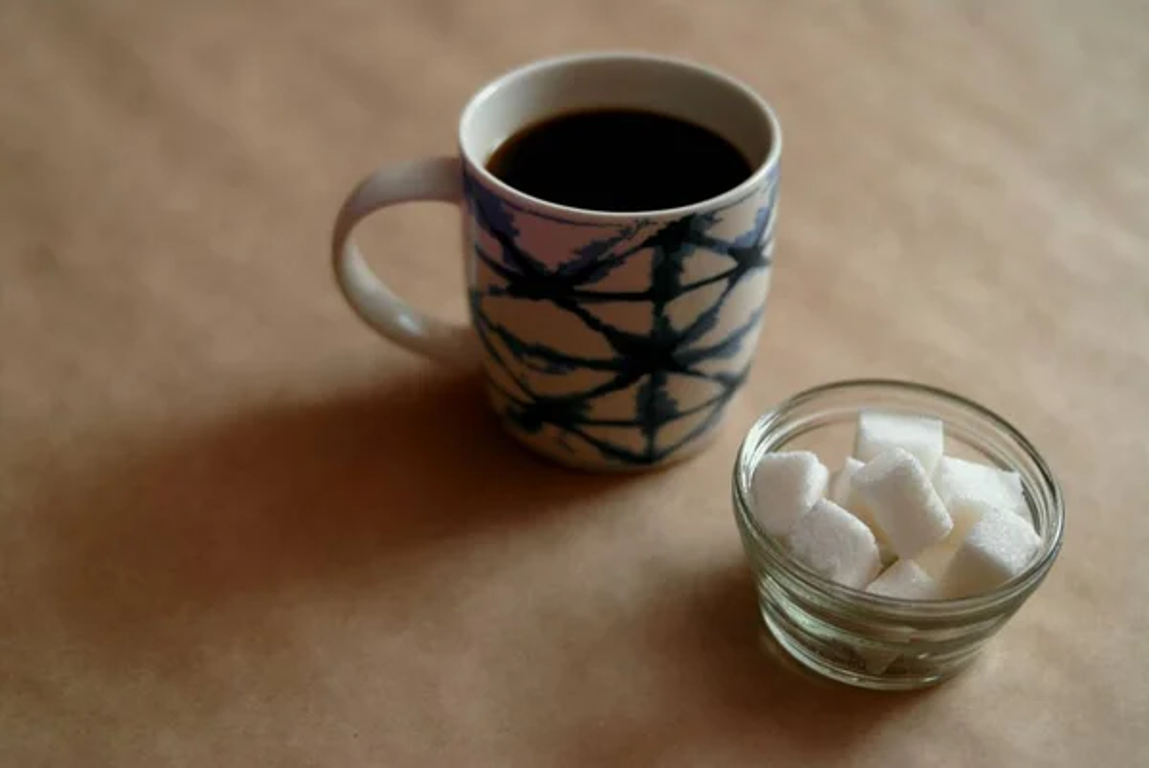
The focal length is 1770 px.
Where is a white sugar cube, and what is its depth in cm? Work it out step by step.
Position in the image: (902, 502)
Edges: (876, 458), (929, 544)
Apparent span = √((929 - 876)² + (544 - 458)²) = 101 px
Actual span ≈ 2.4 cm
Distance from the camera = focal length · actual span / apparent span = 1770 · 2.4 / 101 = 42.1 cm
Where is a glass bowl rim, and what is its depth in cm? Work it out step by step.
Position in the image: (881, 602)
Edges: (736, 464), (1054, 556)
Apparent span = √((1054 - 736)² + (556 - 464)²) = 331 px
Actual span ≈ 7.8 cm
Distance from the camera = focal length · actual span / apparent span = 1770 · 7.8 / 331 = 41.7 cm
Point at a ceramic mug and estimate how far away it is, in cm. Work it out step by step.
Position in the image: (592, 276)
Edges: (458, 150), (734, 391)
Apparent span = √((734 - 458)² + (391 - 150)²) = 366 px
Actual span ≈ 9.8 cm
Distance from the camera = focal length · actual span / apparent span = 1770 · 9.8 / 366 = 47.4 cm
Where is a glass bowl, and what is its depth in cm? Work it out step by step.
Position in the image: (856, 613)
Edges: (876, 686), (895, 384)
Apparent span = √((895 - 876)² + (686 - 384)²) = 303 px
Actual span ≈ 7.5 cm
Distance from the camera = focal length · actual span / apparent span = 1770 · 7.5 / 303 = 43.8 cm
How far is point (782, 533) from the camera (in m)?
0.437
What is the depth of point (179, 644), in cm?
45.2
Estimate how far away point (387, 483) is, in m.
0.496
